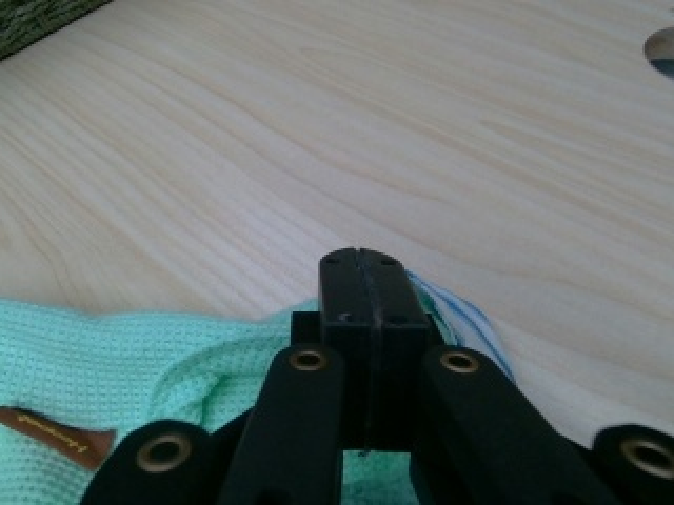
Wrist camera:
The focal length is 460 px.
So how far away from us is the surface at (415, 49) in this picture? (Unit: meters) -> 0.227 meters
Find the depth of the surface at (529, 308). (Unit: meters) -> 0.151 meters
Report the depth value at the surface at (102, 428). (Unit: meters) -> 0.119 meters
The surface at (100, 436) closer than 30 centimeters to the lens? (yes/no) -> yes
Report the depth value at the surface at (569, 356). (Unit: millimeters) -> 142 millimeters
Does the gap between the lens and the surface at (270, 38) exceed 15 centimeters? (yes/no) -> yes
